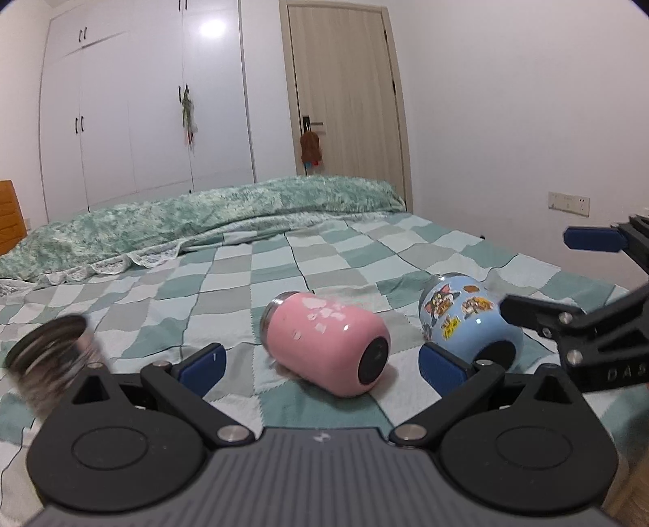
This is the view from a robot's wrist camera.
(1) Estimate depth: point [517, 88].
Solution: Around 1161 millimeters.
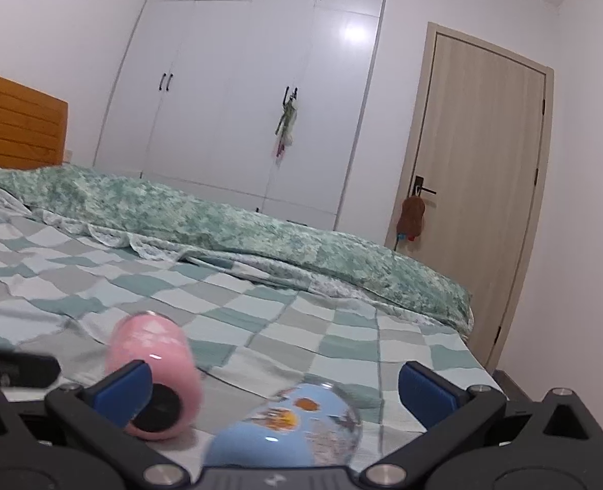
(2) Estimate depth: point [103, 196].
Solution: Around 1195 millimeters.
